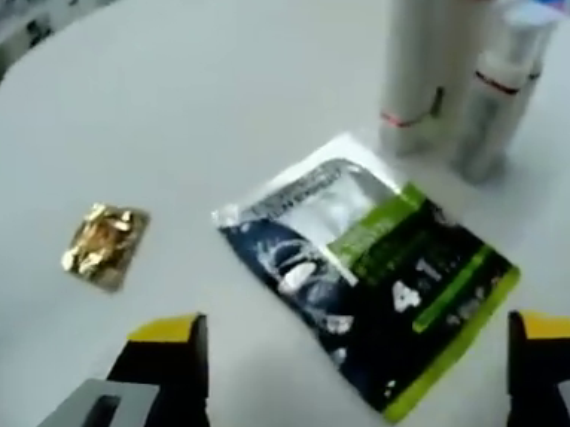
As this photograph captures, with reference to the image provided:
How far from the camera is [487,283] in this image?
150 millimetres

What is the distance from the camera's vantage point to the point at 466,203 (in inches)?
7.34

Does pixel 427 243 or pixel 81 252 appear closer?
pixel 427 243

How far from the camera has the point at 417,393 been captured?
0.422ft

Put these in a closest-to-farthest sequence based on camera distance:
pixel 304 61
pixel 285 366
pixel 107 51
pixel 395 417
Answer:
pixel 395 417, pixel 285 366, pixel 304 61, pixel 107 51

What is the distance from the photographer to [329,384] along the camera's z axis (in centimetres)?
14.1

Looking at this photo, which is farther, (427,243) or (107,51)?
(107,51)

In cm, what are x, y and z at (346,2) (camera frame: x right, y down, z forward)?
(8.3, -33.1, 41.0)

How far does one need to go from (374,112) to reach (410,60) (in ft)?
0.321

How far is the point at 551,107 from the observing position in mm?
230

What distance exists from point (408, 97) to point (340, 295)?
0.403 feet

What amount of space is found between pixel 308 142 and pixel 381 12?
0.301m

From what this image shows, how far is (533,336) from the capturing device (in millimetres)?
68

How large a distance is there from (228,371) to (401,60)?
193 mm

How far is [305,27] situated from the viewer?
358 millimetres

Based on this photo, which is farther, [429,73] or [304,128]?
[304,128]

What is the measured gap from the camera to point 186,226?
204mm

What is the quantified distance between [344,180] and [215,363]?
5.57 inches

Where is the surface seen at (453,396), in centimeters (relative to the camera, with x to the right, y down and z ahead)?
(7.9, 9.7, 12.5)

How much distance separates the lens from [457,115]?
0.657 feet

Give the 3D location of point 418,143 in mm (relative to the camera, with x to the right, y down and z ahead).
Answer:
(97, -50, 211)

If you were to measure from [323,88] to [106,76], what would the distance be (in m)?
0.312

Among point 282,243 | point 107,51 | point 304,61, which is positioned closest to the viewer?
point 282,243
